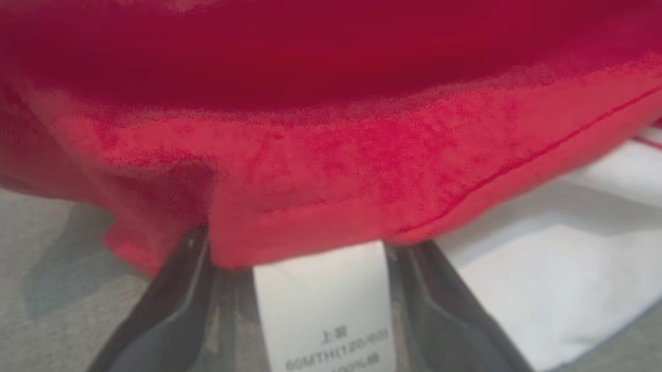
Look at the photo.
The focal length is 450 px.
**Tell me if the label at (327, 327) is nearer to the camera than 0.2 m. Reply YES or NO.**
YES

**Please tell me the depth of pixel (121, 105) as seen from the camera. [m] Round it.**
About 0.09 m.

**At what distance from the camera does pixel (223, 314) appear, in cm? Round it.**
11 cm.

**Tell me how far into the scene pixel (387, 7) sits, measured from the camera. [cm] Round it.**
Its depth is about 9 cm.

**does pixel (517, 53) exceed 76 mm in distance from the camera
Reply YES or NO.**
YES

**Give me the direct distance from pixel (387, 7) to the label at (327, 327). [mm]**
63 mm or so.

